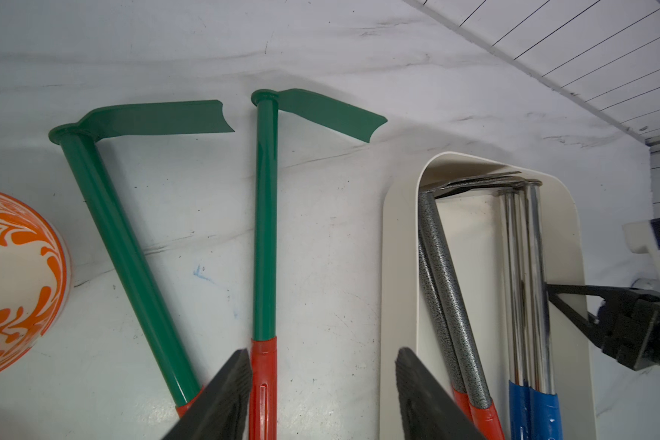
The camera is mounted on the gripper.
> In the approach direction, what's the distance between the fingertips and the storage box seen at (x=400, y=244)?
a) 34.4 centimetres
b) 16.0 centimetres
b
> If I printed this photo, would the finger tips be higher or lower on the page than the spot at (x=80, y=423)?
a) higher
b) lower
a
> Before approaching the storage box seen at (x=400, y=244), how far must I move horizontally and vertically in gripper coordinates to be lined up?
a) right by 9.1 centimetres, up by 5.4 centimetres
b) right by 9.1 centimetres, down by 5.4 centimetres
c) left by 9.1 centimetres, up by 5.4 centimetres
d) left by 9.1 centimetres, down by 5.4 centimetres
b
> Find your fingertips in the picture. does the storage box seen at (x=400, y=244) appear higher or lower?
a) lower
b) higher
b
